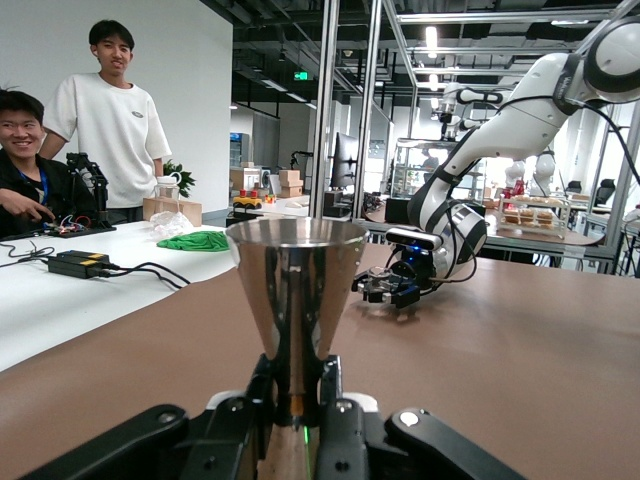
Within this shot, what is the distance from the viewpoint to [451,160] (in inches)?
30.66

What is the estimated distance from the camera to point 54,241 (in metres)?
1.113

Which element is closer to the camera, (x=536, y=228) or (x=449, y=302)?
(x=449, y=302)

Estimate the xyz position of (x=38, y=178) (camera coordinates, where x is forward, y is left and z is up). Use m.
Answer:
(1.540, 1.142, 0.264)

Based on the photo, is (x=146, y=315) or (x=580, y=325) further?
(x=580, y=325)

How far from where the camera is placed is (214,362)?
509mm

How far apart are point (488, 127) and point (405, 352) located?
1.482 feet

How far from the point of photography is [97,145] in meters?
1.931

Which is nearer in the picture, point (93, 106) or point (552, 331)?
point (552, 331)

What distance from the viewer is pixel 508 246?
70.03 inches

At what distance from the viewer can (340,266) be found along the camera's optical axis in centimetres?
11.1

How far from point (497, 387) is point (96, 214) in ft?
4.368

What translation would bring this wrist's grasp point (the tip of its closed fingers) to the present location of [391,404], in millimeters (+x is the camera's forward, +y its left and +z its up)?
(280, -89, -122)

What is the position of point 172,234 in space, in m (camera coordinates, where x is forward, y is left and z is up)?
(1.226, 0.478, 0.031)

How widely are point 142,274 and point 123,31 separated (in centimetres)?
153.2

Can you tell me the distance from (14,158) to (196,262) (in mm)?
1050

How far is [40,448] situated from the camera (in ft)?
1.116

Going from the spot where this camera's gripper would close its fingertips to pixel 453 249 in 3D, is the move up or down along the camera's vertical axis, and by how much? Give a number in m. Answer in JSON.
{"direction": "up", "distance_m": 0.052}

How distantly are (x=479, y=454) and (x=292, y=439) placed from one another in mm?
61

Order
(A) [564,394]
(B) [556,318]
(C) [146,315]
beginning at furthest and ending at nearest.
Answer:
(B) [556,318] > (C) [146,315] > (A) [564,394]

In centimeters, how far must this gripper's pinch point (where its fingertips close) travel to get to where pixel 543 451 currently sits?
35.1

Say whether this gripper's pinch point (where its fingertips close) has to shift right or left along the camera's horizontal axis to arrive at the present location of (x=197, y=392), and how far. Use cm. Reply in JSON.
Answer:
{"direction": "left", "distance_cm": 13.3}

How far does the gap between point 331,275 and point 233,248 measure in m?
0.031

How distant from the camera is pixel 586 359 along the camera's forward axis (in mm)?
597

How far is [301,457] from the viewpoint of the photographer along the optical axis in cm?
13.2

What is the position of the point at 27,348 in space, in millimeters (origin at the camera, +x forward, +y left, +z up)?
(515, 396, -140)

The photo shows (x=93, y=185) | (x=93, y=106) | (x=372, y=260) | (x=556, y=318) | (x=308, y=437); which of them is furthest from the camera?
(x=93, y=106)
